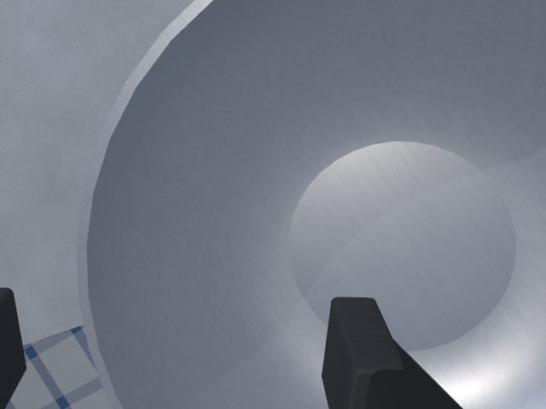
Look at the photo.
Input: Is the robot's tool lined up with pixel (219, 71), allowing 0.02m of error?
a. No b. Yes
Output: a.
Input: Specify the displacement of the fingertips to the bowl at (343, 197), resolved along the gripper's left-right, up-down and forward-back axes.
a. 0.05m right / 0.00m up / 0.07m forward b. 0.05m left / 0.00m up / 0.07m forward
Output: a.
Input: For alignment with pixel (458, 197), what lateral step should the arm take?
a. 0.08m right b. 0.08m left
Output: a.
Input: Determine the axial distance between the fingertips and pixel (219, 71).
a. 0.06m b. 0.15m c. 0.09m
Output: a.
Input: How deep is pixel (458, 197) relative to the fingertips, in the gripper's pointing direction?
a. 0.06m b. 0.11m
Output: a.
